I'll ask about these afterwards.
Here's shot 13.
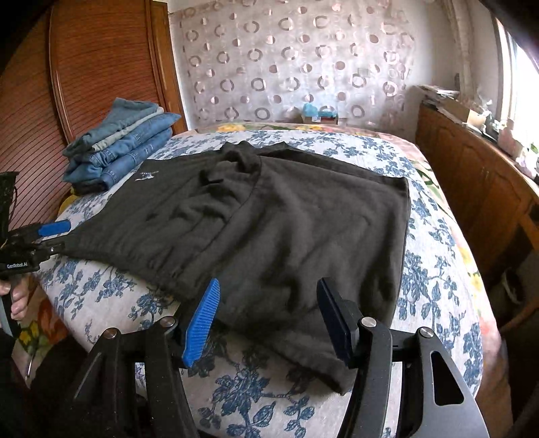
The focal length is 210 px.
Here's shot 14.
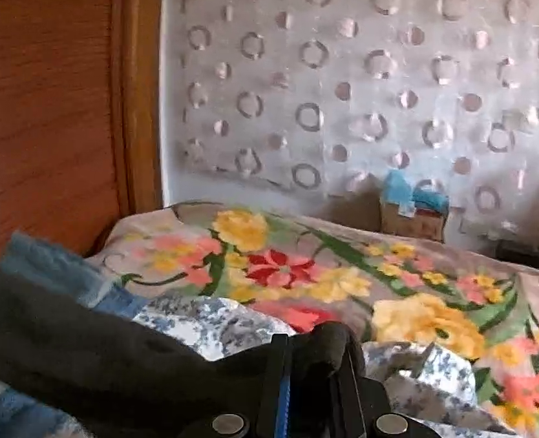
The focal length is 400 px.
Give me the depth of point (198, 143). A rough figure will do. That's 2.13 meters.
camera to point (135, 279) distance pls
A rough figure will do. 0.94 meters from the camera.
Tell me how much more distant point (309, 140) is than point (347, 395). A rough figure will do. The gap is 1.83 meters.
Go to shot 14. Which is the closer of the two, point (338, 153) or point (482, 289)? point (482, 289)
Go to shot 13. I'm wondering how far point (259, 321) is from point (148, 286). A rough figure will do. Estimated: 0.11 meters.
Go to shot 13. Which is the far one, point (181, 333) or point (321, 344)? That's point (321, 344).
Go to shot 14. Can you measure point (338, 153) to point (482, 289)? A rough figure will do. The distance is about 1.04 meters.
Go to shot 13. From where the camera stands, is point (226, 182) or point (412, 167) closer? I'd say point (226, 182).
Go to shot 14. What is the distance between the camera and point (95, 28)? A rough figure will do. Around 0.92 meters.
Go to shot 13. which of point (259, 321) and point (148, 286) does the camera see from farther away Point (148, 286) is more distant.
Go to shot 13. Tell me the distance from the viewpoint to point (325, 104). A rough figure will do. Its depth is about 1.54 meters.
